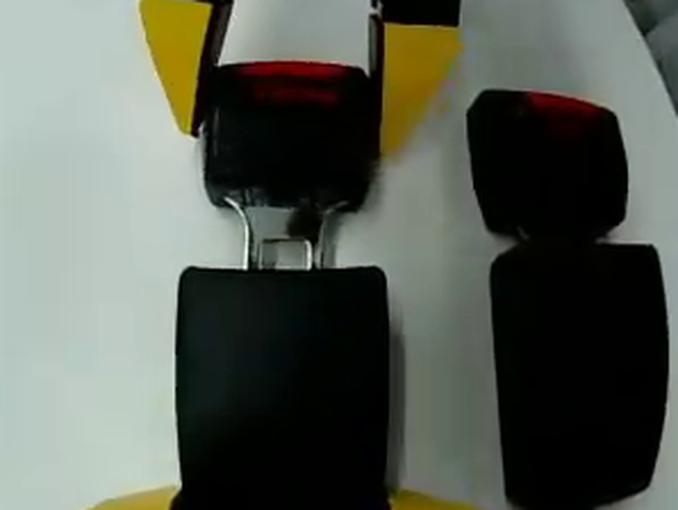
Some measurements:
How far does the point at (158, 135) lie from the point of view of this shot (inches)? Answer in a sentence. The z-distance from the camera to the point at (158, 135) is 6.1in.
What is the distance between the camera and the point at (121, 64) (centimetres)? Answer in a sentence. The point at (121, 64) sits 16.3cm from the camera.
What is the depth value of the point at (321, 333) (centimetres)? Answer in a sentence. The camera is separated from the point at (321, 333) by 10.4cm.
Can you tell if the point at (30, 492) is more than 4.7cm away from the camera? yes
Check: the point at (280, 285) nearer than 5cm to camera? no
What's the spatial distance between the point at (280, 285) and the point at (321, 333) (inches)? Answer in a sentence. The actual distance between the point at (280, 285) and the point at (321, 333) is close to 0.6in.
